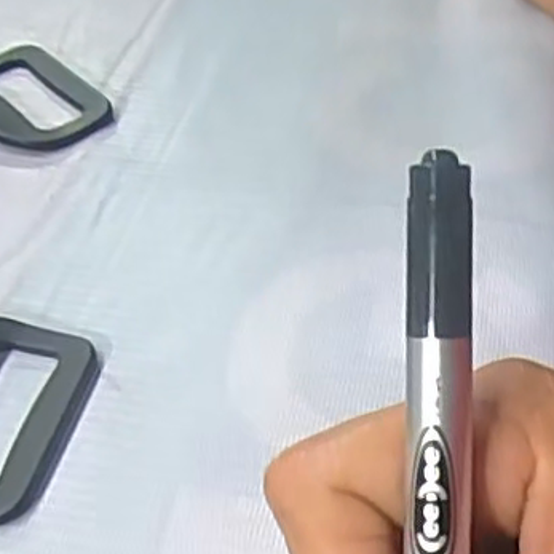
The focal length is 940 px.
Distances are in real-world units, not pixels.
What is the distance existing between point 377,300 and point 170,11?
0.591ft

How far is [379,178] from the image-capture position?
12.15 inches

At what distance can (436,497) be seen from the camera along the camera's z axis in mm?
140

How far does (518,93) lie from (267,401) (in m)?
0.164

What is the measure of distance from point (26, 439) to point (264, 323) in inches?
2.78

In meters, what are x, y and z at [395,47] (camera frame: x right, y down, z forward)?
(0.046, -0.089, 0.374)

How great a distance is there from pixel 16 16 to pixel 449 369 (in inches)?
11.96

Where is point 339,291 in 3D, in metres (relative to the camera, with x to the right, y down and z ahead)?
(0.018, 0.004, 0.273)

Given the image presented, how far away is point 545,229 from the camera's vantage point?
29.3 centimetres

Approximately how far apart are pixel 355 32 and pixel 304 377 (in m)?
0.183

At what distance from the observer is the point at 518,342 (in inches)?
10.43

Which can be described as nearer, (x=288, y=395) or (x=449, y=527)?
(x=449, y=527)

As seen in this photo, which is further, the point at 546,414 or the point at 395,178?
the point at 395,178

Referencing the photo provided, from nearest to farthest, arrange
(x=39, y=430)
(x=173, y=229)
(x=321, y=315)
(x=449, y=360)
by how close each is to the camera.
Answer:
1. (x=449, y=360)
2. (x=39, y=430)
3. (x=321, y=315)
4. (x=173, y=229)

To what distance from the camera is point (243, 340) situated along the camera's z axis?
0.857 feet

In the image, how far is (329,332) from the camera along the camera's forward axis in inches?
10.31

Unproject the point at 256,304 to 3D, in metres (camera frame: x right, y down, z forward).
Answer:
(-0.006, 0.008, 0.272)

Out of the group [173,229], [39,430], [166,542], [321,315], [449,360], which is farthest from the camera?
[173,229]

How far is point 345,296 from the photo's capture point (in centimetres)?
27.1

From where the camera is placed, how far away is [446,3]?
392 millimetres

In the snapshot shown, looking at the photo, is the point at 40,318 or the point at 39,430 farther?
the point at 40,318

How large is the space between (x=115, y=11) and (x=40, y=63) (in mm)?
51

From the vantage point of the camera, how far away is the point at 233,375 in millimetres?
252
